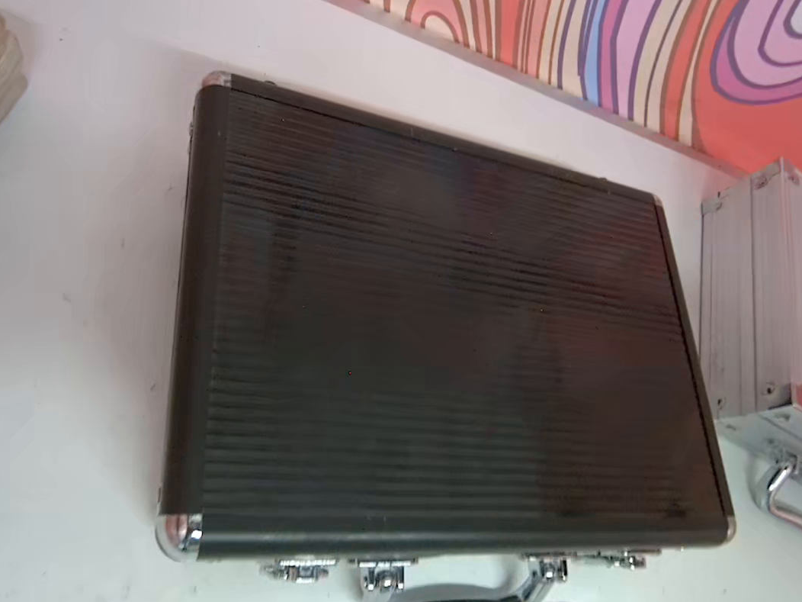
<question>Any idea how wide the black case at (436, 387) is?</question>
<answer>8.0 inches</answer>
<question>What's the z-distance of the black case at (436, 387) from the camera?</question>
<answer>9.3 inches</answer>
